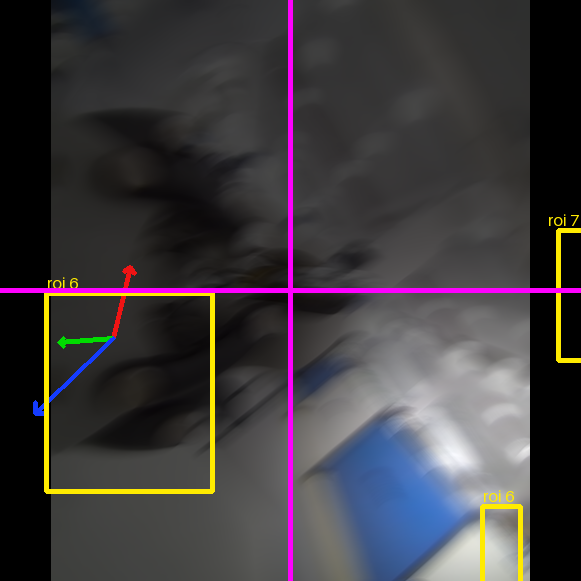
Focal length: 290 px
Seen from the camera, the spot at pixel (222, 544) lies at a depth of 0.48 meters.
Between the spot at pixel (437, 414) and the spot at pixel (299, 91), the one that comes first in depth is the spot at pixel (299, 91).
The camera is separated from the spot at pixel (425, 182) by 3.08 meters.
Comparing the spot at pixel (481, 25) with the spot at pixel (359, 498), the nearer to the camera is the spot at pixel (481, 25).
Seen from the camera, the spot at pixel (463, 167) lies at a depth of 2.53 meters.
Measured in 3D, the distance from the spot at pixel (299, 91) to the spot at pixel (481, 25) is 2.86 meters.
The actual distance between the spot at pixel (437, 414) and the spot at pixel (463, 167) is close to 4.34 meters.
